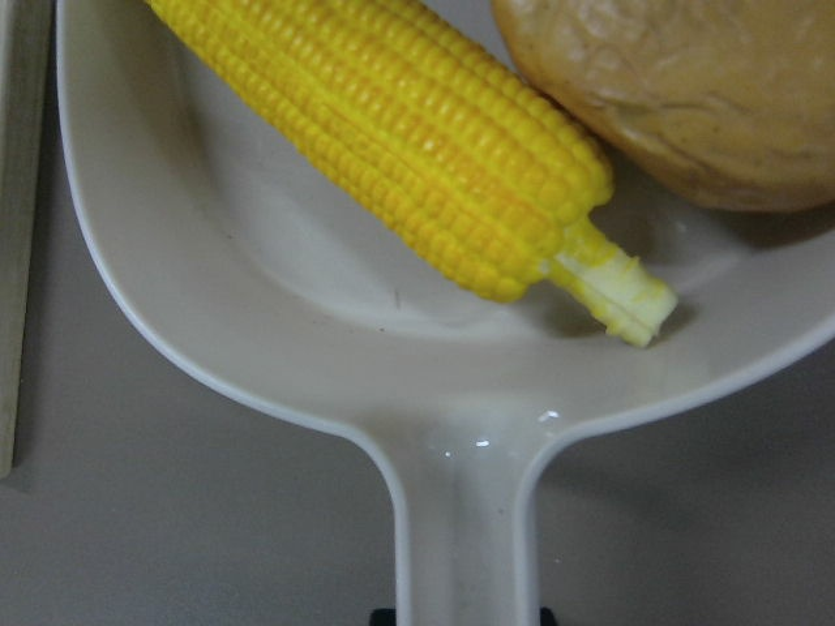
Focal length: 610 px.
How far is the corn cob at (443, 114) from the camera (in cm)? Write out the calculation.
True span ≈ 4.7 cm
Opposite edges: (368, 208), (491, 56)
Span in pixels = √((491 - 368)² + (208 - 56)²) = 196 px
Distance = focal length · true span / span in pixels = 610 · 4.7 / 196 = 14.6 cm
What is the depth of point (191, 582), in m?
0.233
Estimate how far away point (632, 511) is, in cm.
18.7
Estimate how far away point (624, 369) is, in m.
0.146
